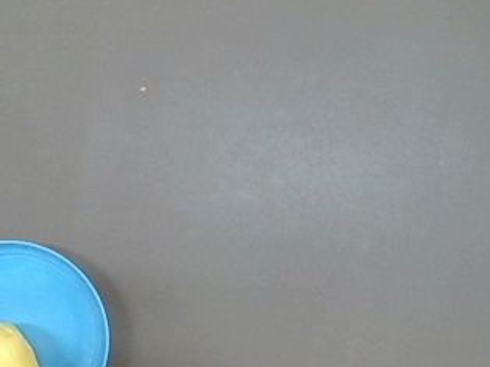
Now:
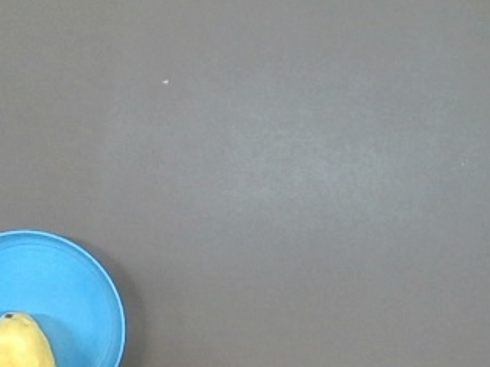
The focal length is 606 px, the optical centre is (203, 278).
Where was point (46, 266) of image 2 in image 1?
[28, 275]
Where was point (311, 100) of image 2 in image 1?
[288, 103]
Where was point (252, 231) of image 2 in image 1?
[233, 235]
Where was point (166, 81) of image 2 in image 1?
[143, 88]
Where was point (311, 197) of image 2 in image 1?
[291, 199]
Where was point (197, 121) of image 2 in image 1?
[175, 126]
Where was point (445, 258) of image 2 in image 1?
[427, 256]
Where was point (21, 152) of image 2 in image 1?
[1, 162]
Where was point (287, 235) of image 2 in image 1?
[269, 237]
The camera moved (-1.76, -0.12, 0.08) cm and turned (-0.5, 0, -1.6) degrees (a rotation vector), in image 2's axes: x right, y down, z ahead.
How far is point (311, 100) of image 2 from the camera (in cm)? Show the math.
Match in image 1: (288, 103)
Lens distortion: small
Corrected for the turn = (288, 103) rotated by (0.5, 0, 1.6) degrees = (293, 100)
Disparity in x = 293 - 311 = -18 px
Pixels from centre = 293 - 203 = 90 px
Depth = (focal length * move right - pixels from centre * move ahead) / disparity = (606 * (-1.76) - 90 * 0.08) / (-18) = (-1066.56 - 7.2) / (-18) = -1073.76 / (-18) = 59.7 cm
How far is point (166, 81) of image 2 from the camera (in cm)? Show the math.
Match in image 1: (143, 88)
Lens distortion: small
Corrected for the turn = (143, 88) rotated by (0.5, 0, 1.6) degrees = (148, 81)
Disparity in x = 148 - 166 = -18 px
Pixels from centre = 148 - 203 = -55 px
Depth = (focal length * move right - pixels from centre * move ahead) / disparity = (606 * (-1.76) - (-55) * 0.08) / (-18) = (-1066.56 - (-4.4)) / (-18) = -1062.16 / (-18) = 59.0 cm
